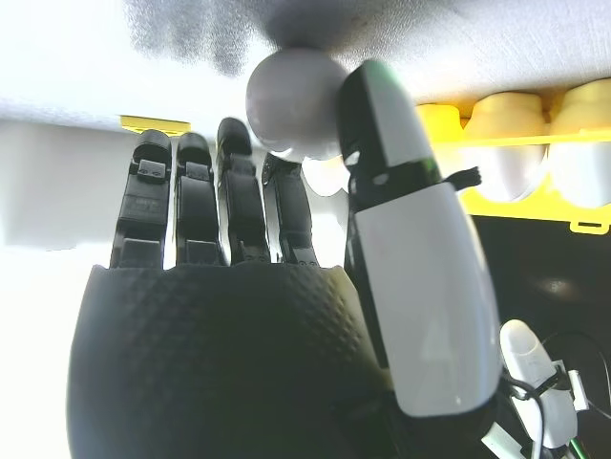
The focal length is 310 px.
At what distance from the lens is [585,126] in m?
0.126

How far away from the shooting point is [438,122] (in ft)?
0.587

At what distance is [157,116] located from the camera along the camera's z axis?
24.8cm

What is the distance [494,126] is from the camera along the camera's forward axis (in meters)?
0.154

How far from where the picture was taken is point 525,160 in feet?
0.505

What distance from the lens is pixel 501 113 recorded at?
0.153 meters

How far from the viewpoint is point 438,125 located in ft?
0.586

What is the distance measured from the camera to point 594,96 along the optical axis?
0.127 m

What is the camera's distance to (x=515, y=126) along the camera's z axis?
14.8cm
